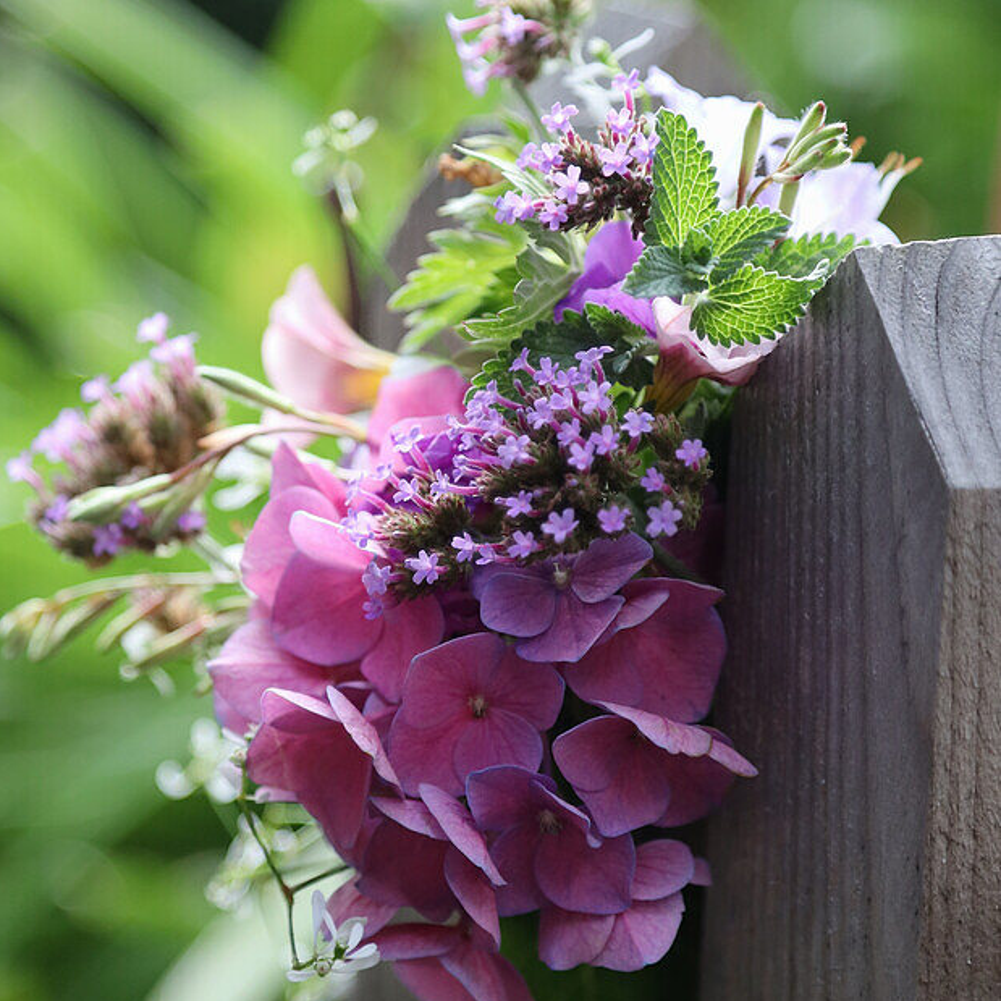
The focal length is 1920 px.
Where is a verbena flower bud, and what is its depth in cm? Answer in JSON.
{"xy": [126, 455], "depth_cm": 34.8}
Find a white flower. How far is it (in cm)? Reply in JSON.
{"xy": [817, 191], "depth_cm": 32.2}
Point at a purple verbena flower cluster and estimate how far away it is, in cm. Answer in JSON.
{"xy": [523, 481], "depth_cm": 28.7}
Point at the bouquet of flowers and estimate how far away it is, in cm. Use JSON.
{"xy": [474, 531], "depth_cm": 29.7}
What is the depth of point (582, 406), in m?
0.287
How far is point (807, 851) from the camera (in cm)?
31.5
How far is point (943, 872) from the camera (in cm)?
28.2
